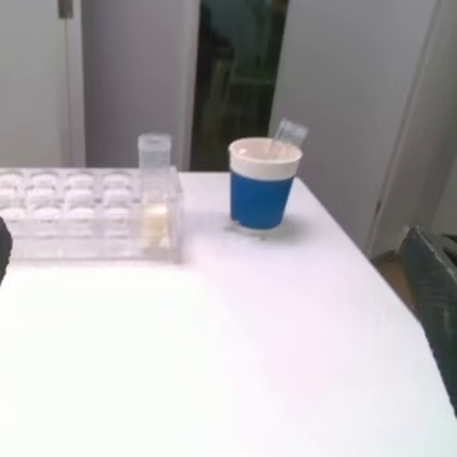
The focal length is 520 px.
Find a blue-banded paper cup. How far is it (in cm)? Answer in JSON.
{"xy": [263, 158], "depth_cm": 57.1}
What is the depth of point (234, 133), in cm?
314.3
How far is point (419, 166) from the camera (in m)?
1.740
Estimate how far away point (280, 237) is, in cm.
56.8
